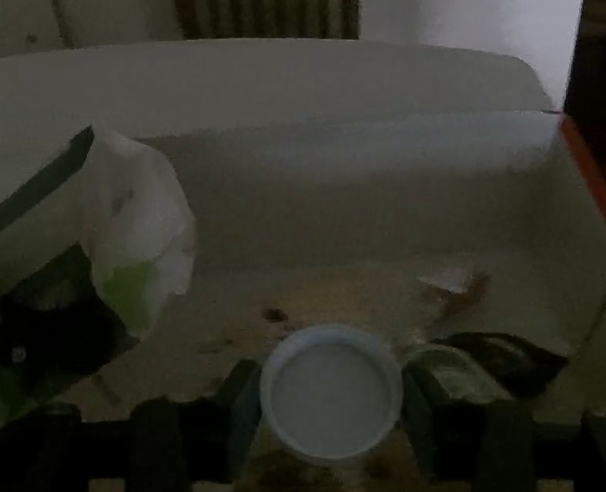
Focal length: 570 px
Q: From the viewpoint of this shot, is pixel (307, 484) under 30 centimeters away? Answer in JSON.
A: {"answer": true}
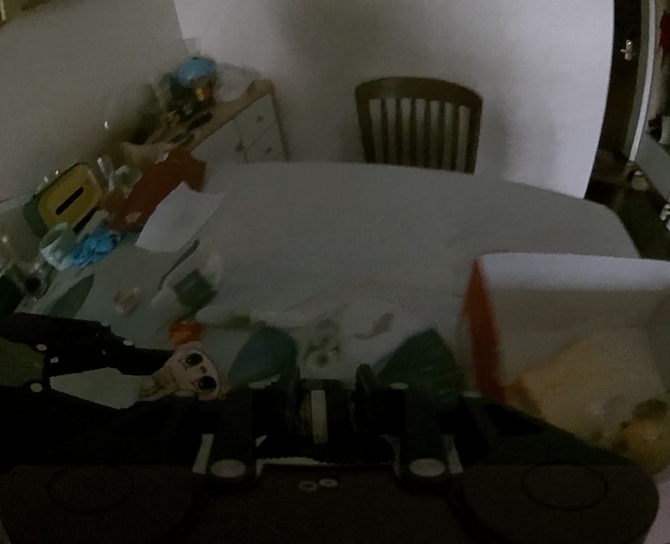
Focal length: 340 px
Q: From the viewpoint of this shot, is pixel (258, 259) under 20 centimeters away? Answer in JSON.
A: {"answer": false}
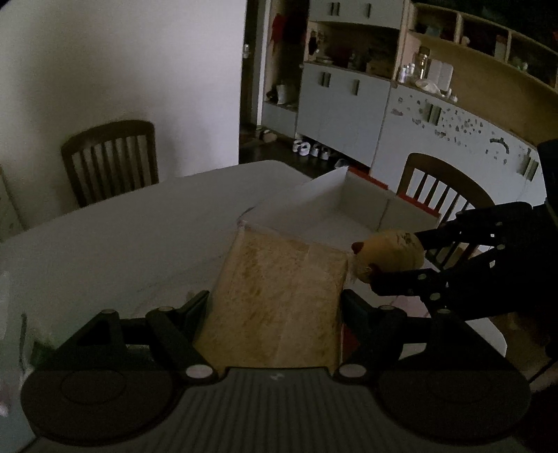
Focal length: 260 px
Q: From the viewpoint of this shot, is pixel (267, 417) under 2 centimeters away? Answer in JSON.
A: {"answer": false}
